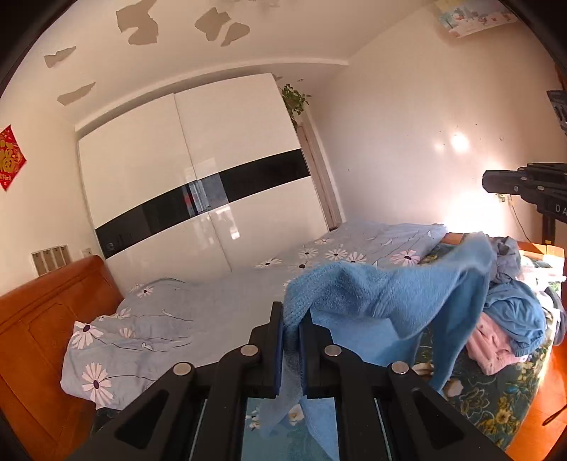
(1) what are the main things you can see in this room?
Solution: a bed, a white wardrobe, clothes, black gripper fingers, a plant and a red wall decoration
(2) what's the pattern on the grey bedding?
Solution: it has white daisy-like flowers with thin dark stems.
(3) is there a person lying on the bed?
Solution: no, nobody's there
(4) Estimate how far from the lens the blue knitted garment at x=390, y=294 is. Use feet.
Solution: 0.4 feet
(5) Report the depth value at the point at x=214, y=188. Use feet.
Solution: 5.7 feet
